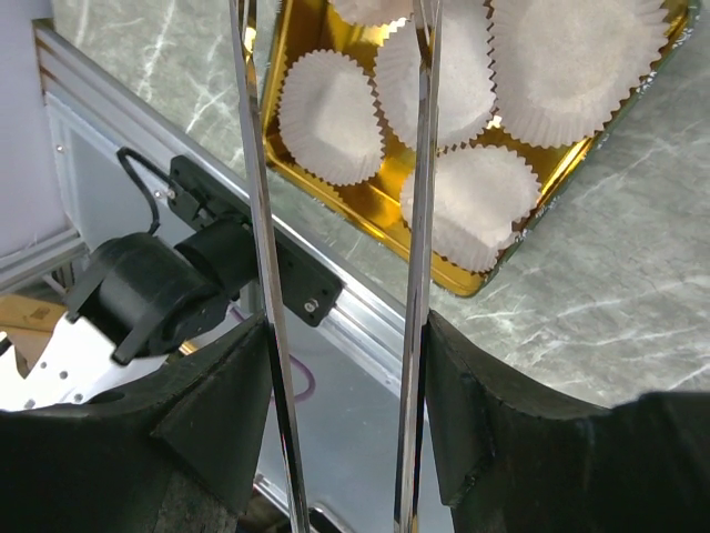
distance camera the surface at x=681, y=230 -> About 22.6 centimetres from the camera.
Depth reading at the surface at x=159, y=313? -> About 28.9 centimetres.
Which lies at the greater depth: the surface at x=520, y=353 or the surface at x=616, y=242? -> The surface at x=520, y=353 is the farther one.
